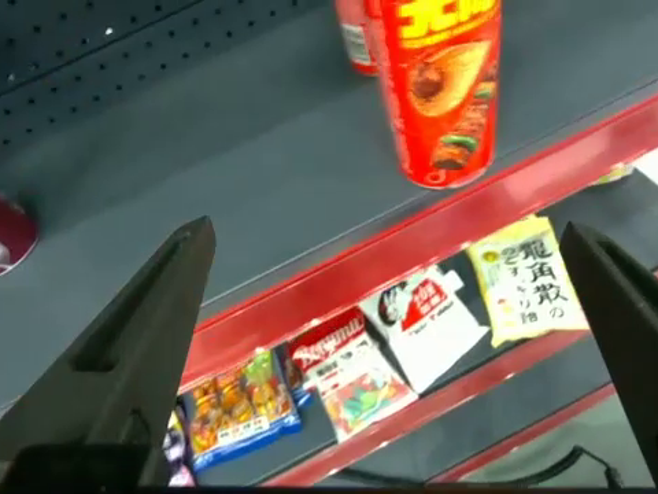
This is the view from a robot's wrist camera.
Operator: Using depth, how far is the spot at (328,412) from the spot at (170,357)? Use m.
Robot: Somewhere around 0.587 m.
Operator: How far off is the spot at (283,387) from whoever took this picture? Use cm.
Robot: Estimated at 66.9 cm.
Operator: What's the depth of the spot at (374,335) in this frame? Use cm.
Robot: 68.6 cm.
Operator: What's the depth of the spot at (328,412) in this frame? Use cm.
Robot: 64.7 cm from the camera.
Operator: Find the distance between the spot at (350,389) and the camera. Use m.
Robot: It's 0.645 m away.
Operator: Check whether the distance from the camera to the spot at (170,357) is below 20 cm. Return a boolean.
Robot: True
